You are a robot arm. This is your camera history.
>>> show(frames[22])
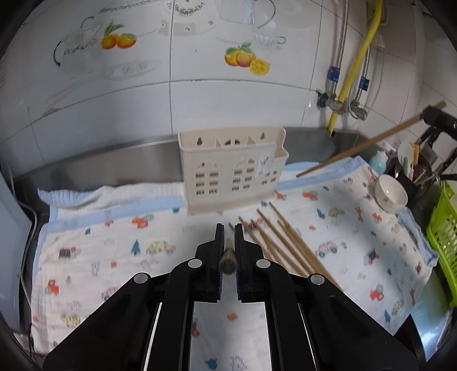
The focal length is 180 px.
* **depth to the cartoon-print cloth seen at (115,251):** 24.1 cm
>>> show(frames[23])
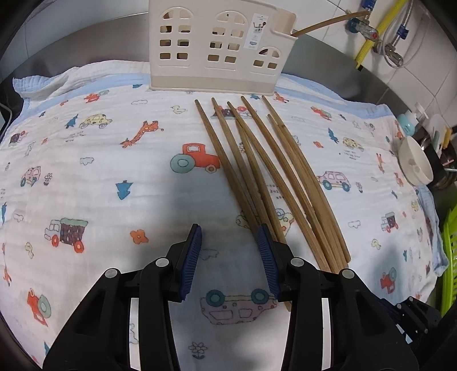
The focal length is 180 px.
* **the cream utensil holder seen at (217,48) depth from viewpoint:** 16.7 cm
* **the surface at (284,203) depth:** 15.2 cm
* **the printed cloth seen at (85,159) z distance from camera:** 13.3 cm
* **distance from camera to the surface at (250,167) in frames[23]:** 16.5 cm
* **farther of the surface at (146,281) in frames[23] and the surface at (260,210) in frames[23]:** the surface at (260,210) in frames[23]
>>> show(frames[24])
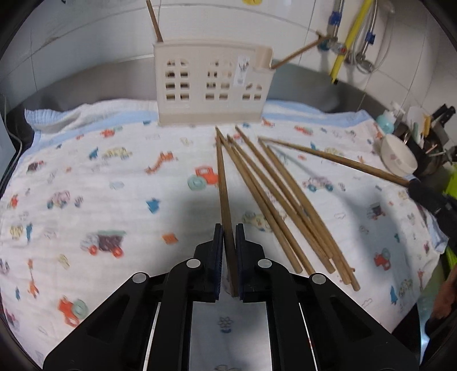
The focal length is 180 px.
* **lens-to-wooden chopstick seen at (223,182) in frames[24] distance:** 20.8 cm
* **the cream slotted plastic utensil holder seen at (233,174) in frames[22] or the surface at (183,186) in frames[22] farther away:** the surface at (183,186) in frames[22]
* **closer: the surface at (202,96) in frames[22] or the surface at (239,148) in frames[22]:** the surface at (239,148) in frames[22]
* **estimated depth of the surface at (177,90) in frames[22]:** 28.1 cm
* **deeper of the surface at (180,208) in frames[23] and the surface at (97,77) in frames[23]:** the surface at (97,77) in frames[23]
